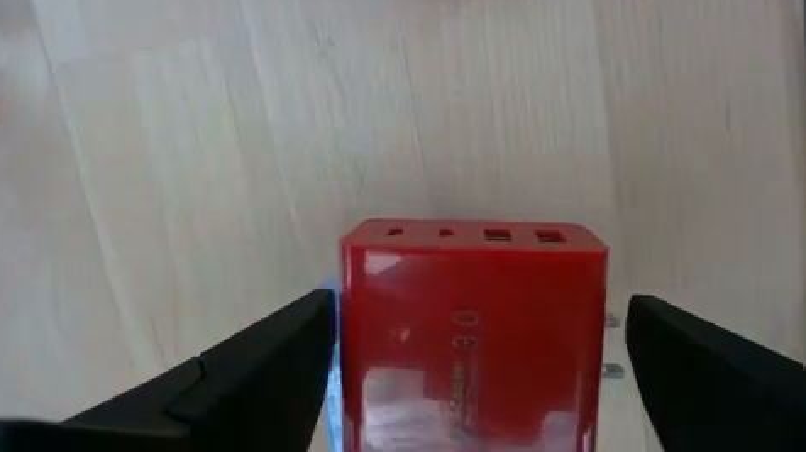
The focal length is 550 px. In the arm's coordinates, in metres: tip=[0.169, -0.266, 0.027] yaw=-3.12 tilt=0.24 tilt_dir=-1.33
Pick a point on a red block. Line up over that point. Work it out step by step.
Red block: at (473, 359)
Spot straight below the gripper: (479, 316)
Offset right in the picture: about -0.002 m
Offset up in the picture: about -0.002 m
Picture right, in the arm's axes = (cos(yaw), sin(yaw)) = (cos(-3.12), sin(-3.12)) = (-1.000, -0.022)
Picture up, in the arm's axes = (-sin(yaw), cos(yaw)) = (0.022, -1.000)
Move = offset right * picture right + offset up * picture up = -0.002 * (-1.000, -0.022) + (-0.002) * (0.022, -1.000) = (0.002, 0.002) m
Goal = tip + move = (0.169, -0.266) + (0.002, 0.002) = (0.171, -0.264) m
Distance to move = sqrt(0.002^2 + 0.002^2) = 0.003 m
Lined up before the move (within 0.02 m)? 0.003 < 0.02, so yes
